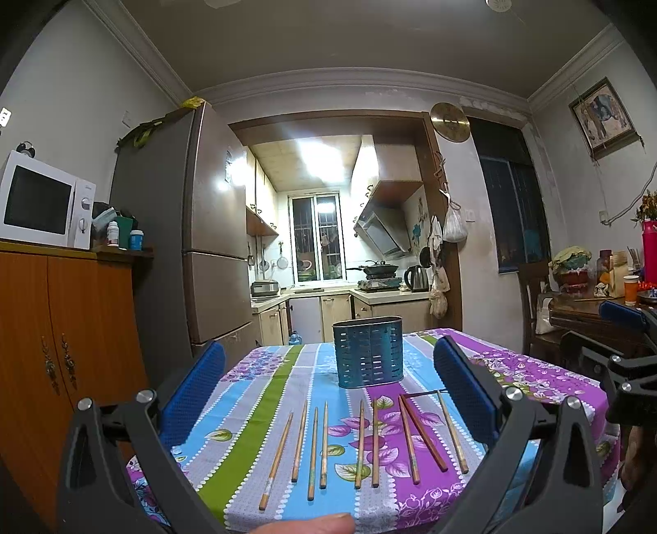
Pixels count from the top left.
how far away is the surface at (146, 185) from the surface at (299, 408)
109.0 cm

what depth is the surface at (299, 408) at
41.8 cm

From this vantage point, how far off is the surface at (523, 226)?
163.3 cm

Work out how far the surface at (384, 213) is from the camera's viewpoint.
240.3 cm

Tell me if the surface at (219, 402) is farther away than the surface at (150, 378). Answer yes or no.
no

Could you estimate how far the surface at (484, 87) is from the camera?
149.5 cm

